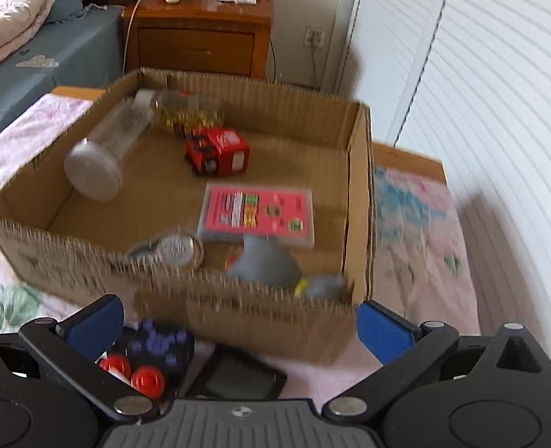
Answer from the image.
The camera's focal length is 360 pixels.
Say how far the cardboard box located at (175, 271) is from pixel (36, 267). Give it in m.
roughly 0.117 meters
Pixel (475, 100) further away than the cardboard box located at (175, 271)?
yes
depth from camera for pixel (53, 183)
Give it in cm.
roughly 26.3 centimeters
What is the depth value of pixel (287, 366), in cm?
roughly 23.4 centimeters
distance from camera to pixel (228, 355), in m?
roughly 0.228 meters
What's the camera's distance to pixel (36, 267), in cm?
roughly 21.1 centimeters
